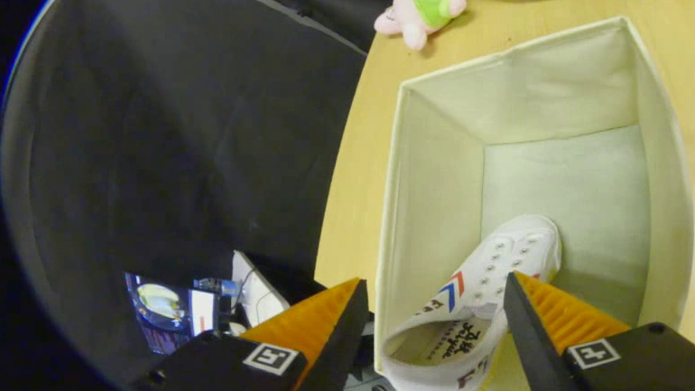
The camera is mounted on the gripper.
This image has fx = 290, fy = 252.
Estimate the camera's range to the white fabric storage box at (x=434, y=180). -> 24.6 cm
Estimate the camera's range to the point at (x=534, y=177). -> 27.6 cm
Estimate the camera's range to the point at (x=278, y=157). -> 101.8 cm
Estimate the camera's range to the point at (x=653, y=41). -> 14.2 cm
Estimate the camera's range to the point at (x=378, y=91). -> 56.7 cm
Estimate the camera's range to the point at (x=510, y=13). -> 33.0 cm
